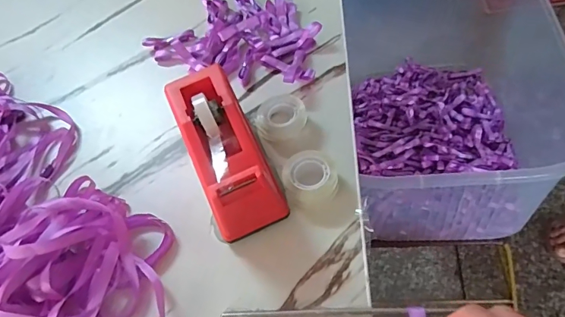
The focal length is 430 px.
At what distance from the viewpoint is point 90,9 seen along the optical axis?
2.189 ft

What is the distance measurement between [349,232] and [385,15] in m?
1.37

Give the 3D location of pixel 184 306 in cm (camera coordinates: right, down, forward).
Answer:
(-7.9, 12.0, 34.4)

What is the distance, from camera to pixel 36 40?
62.3cm

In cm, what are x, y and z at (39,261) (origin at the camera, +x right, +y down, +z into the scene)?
(-19.1, 8.1, 33.6)

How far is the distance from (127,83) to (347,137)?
28.3 cm

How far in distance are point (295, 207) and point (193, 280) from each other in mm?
105

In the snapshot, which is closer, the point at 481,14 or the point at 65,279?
the point at 65,279

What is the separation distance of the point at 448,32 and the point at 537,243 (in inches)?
32.11

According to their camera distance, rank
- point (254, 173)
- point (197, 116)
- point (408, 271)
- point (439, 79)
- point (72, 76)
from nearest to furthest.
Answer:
point (254, 173) < point (197, 116) < point (72, 76) < point (439, 79) < point (408, 271)

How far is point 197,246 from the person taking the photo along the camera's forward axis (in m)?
0.37

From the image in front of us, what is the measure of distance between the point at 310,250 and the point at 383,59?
1.35 m

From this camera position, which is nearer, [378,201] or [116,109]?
[116,109]

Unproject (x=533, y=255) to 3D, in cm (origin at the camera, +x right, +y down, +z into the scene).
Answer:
(60.4, 23.5, 102.7)

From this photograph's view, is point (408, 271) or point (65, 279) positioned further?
point (408, 271)

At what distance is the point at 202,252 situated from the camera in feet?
1.20

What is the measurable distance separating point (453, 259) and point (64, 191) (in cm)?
92.6

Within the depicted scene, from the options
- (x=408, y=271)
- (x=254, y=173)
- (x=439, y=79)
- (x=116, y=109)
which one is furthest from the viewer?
(x=408, y=271)

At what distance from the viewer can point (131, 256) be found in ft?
1.17

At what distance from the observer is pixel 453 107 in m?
0.87

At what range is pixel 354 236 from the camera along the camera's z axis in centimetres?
35.3

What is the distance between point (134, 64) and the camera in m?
0.54

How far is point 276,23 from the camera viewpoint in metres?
0.52
